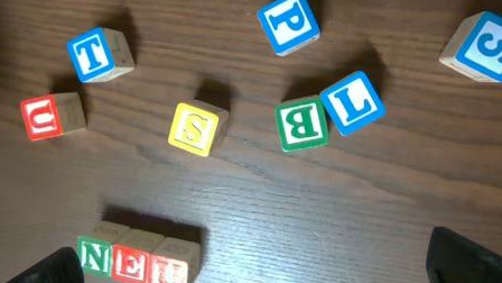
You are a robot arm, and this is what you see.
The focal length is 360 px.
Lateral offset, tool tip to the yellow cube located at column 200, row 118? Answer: left: 3.0 cm
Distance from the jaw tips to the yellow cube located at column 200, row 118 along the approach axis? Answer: 15.3 cm
